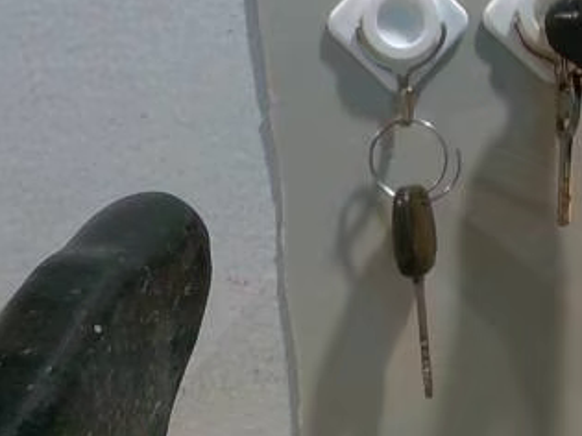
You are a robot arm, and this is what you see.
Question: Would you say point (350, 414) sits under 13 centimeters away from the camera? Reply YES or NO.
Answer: NO.

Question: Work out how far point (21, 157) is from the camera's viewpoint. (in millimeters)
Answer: Approximately 274 millimeters.

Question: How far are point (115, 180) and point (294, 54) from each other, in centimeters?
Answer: Approximately 7.7 centimeters.

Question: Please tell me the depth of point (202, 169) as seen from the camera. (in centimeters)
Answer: Approximately 27.4 centimeters.

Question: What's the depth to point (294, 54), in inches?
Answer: Approximately 10.5 inches.

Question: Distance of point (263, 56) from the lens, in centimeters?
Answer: Approximately 26.7 centimeters.

